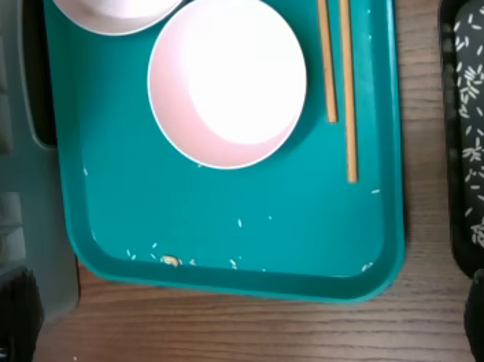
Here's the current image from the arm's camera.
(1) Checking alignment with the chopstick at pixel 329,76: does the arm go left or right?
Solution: Right
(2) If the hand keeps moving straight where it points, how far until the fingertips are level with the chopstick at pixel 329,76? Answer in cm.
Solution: 23.5 cm
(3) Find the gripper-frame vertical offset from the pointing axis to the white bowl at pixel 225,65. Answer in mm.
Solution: 27 mm down
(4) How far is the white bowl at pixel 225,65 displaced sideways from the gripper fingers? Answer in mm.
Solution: 22 mm left
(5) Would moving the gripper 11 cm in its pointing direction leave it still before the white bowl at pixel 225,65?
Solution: Yes
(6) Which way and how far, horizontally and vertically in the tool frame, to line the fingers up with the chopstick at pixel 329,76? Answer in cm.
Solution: 5.5 cm right; 2.6 cm down
